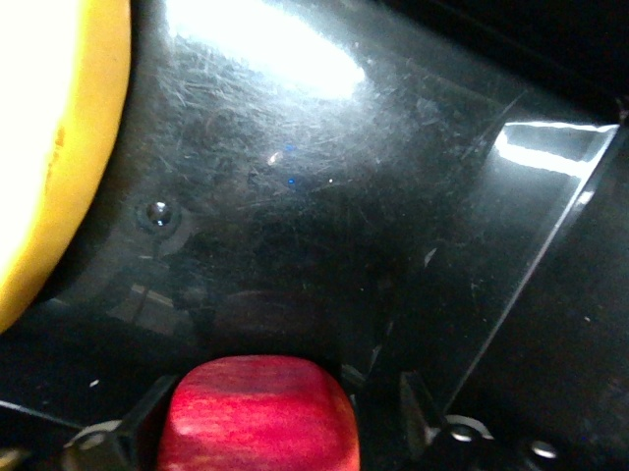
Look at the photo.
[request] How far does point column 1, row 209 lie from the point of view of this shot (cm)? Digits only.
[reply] 11.2
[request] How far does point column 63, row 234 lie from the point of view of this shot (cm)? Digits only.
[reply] 12.5
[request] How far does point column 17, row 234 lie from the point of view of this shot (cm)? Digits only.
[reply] 11.5
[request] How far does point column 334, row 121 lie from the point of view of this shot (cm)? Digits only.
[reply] 14.1
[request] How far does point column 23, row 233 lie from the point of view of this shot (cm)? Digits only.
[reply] 11.5
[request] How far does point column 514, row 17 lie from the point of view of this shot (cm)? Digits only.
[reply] 12.2
